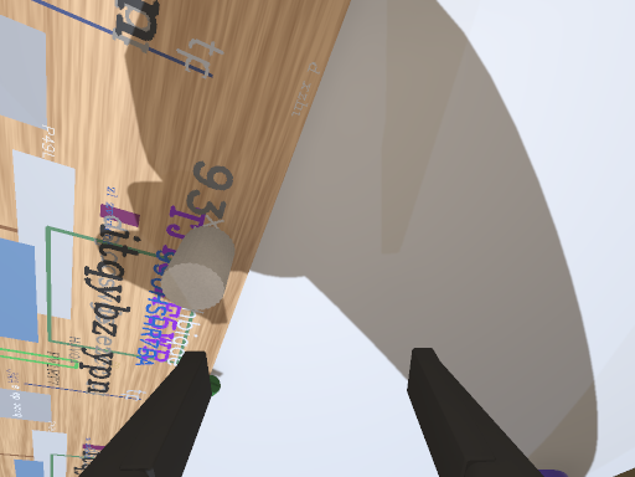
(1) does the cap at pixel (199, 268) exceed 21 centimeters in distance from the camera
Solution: no
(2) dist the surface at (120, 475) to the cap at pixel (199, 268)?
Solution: 5.1 centimeters
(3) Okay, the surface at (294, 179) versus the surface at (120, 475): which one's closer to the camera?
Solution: the surface at (120, 475)
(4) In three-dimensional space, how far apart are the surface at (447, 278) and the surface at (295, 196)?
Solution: 8.0 centimeters
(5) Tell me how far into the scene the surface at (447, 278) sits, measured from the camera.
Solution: 13.8 centimeters
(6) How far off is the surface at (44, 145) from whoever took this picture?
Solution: 9.2 centimeters
